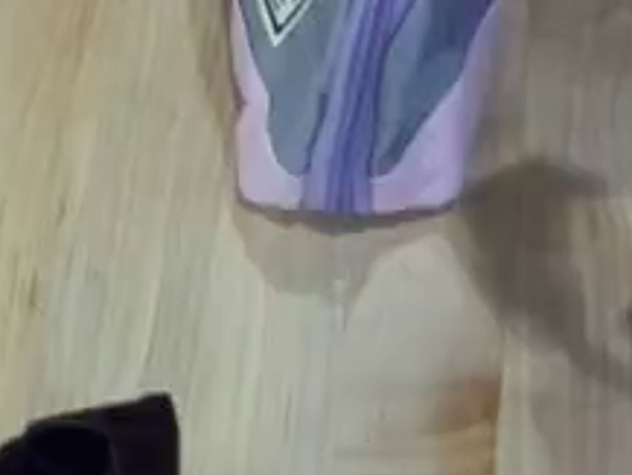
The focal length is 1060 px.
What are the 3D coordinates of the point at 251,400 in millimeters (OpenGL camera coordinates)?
(-19, -49, -314)

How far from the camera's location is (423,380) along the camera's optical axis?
0.32 meters

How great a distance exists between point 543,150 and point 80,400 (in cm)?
16.7

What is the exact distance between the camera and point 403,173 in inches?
12.65

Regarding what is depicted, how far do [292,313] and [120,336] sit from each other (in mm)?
54

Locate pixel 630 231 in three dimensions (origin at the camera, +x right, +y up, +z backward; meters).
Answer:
(0.095, 0.001, -0.342)

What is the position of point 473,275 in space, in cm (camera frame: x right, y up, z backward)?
(4.7, -1.2, -33.5)

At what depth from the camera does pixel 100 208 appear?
34.2 centimetres

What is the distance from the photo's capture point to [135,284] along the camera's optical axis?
33.0 centimetres

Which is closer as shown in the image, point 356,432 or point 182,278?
point 356,432

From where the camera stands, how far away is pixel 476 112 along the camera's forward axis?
1.098 ft

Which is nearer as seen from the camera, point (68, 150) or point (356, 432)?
point (356, 432)

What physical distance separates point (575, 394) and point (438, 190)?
0.07 m

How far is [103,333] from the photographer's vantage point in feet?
1.06

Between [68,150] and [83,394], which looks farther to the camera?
[68,150]

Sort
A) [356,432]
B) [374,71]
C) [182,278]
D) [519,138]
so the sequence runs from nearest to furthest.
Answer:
[374,71] → [356,432] → [182,278] → [519,138]

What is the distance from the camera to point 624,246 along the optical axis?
34.0 centimetres

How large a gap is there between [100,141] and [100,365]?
0.261 ft

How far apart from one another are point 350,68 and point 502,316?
0.302ft

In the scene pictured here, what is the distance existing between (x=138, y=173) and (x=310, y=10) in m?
0.08

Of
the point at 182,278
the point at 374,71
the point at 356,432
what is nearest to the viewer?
the point at 374,71

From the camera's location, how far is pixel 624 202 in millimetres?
347

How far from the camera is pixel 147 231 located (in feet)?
1.11
